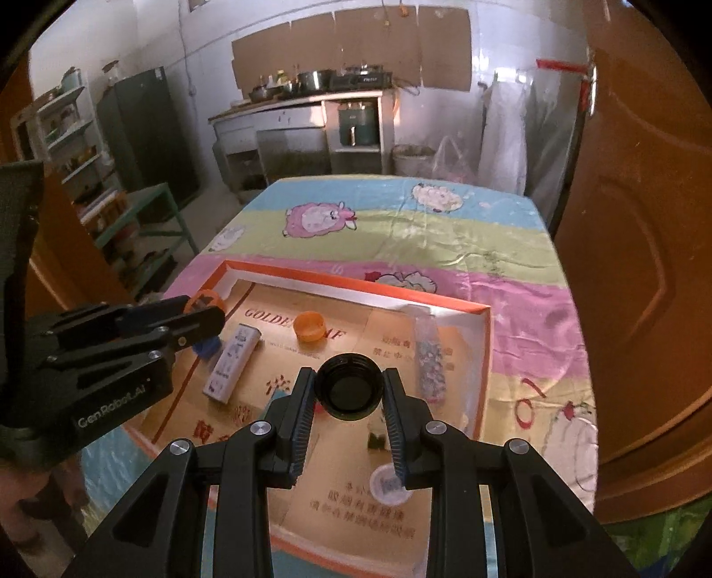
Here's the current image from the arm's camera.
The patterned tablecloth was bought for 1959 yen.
What is the Euclidean distance between the point at (232, 363) and the black screw cap at (349, 387) in cm? Return JSON. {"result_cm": 15.3}
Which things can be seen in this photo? A black robotic gripper, a shallow cardboard box with small items in it, a table with a cartoon sheep tablecloth, a brown wooden door, and a counter with pots.
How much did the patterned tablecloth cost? 1959 yen
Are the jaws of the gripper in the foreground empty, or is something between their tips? A round black object is between them
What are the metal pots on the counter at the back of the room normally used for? Cooking food
Compute the depth of pixel (450, 170) in camera coordinates. In cm, please. Return JSON. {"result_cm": 103.0}
